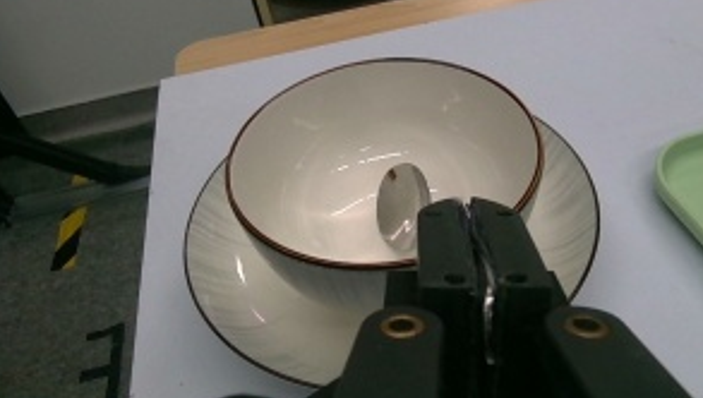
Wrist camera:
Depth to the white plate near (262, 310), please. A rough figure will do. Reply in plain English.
Roughly 218 millimeters from the viewpoint.

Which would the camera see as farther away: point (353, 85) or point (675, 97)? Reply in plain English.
Point (675, 97) is further away.

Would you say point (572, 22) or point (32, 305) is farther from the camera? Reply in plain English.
Point (32, 305), it's more distant.

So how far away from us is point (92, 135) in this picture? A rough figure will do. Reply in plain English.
Maybe 1451 millimeters.

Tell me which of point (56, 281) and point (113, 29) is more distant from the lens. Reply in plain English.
Farther: point (113, 29)

